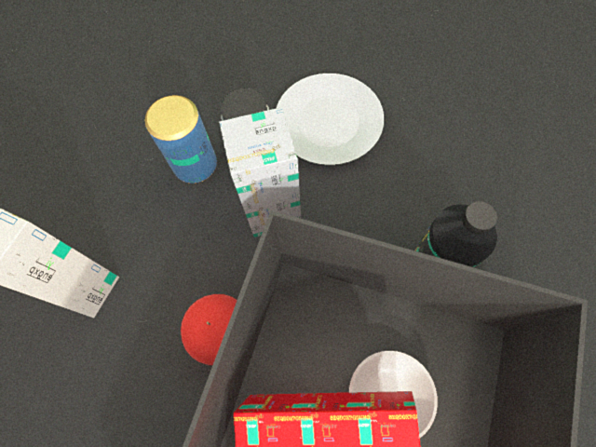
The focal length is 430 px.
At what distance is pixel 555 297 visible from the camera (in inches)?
15.30

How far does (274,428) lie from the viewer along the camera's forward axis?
15.75 inches

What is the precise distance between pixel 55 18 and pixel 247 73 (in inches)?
14.61

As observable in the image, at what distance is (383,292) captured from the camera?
0.557m

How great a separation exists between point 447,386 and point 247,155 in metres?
0.360

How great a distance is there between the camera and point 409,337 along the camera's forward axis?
0.537m

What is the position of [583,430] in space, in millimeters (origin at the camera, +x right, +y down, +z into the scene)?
(330, 239, 496)

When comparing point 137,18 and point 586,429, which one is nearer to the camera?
point 586,429

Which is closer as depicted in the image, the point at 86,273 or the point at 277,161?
the point at 277,161

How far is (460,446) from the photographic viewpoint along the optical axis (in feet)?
1.610

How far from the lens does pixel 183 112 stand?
0.530 metres

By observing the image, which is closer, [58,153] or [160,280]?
[160,280]

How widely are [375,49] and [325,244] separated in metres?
0.416

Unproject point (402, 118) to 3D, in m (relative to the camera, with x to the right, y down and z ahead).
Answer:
(0.161, -0.161, 0.661)

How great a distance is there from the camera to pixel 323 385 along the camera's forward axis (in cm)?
51.9

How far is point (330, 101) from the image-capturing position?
67.2cm

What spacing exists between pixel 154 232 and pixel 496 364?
1.571ft
